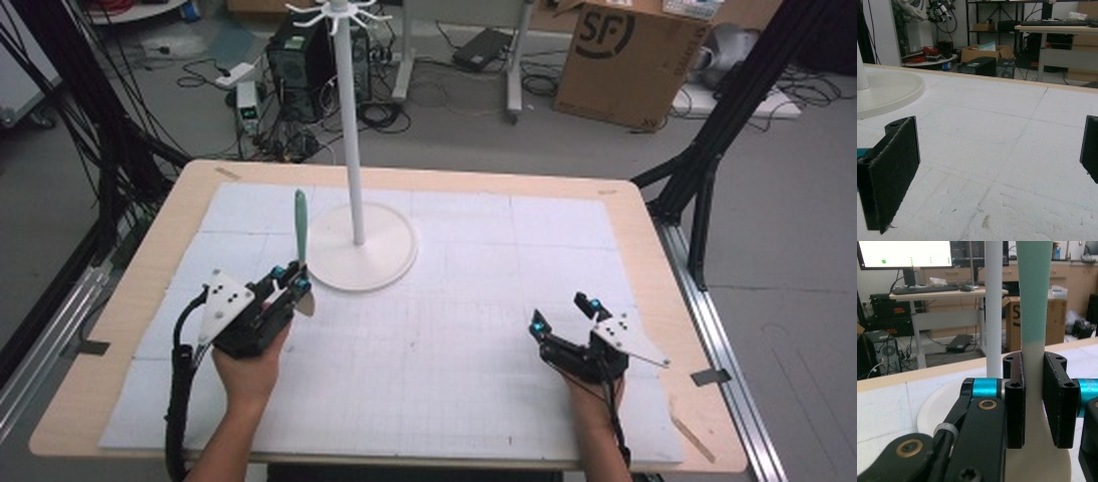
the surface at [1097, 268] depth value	2.80 m
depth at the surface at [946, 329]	2.68 m
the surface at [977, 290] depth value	1.62 m
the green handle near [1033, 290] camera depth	0.08 m
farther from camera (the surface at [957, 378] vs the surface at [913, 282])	The surface at [913, 282]
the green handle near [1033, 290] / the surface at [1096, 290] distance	3.45 m
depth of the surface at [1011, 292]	2.69 m
